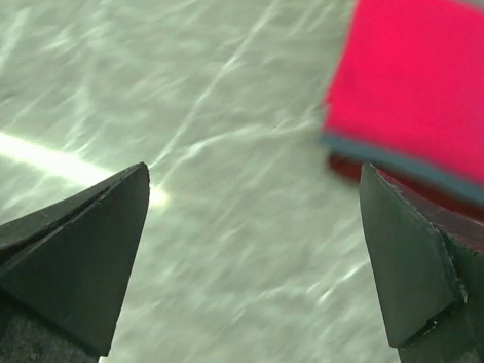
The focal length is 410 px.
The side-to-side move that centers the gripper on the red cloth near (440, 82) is 0.19 m to the right.
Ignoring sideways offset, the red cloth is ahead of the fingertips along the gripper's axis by 0.24 m.
